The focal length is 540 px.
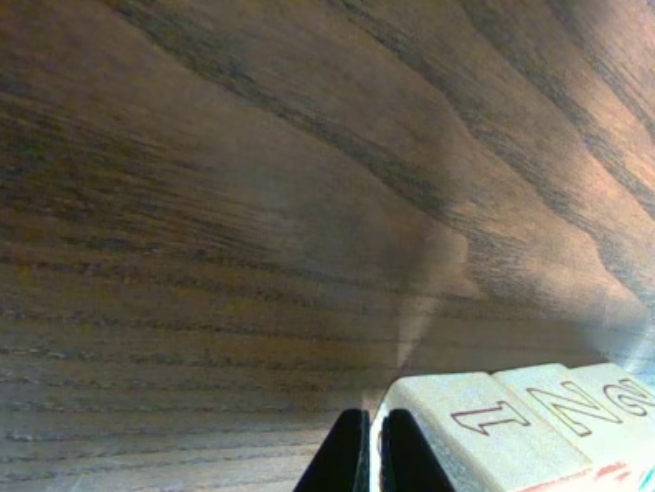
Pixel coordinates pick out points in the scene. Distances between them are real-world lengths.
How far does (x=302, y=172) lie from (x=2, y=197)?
3.4 centimetres

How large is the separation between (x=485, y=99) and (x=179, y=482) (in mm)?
79

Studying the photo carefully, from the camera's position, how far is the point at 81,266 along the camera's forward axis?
6.5 centimetres

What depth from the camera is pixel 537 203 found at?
4.04 inches

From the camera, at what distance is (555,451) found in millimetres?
97

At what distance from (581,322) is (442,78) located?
0.088m

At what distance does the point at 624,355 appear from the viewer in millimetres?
160

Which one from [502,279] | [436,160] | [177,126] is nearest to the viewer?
[177,126]

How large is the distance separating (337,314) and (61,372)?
0.040 meters

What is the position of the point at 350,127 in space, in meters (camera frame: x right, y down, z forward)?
(0.003, -0.016, 0.074)

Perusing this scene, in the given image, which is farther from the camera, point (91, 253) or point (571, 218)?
point (571, 218)

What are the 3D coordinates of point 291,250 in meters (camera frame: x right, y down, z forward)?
(-0.005, 0.001, 0.079)

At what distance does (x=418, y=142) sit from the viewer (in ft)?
0.266

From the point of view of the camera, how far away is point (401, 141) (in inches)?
3.13

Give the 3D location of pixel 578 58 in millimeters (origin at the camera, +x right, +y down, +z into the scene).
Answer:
(44, -33, 90)

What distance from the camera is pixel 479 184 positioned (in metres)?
0.092

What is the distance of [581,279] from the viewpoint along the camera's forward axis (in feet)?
0.409

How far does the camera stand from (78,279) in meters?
0.065

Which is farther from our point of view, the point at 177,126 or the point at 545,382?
the point at 545,382

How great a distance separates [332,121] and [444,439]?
0.190ft

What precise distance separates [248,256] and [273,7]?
0.105 ft

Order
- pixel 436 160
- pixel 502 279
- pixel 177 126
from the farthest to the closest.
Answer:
pixel 502 279 > pixel 436 160 > pixel 177 126

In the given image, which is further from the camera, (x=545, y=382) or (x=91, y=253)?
(x=545, y=382)
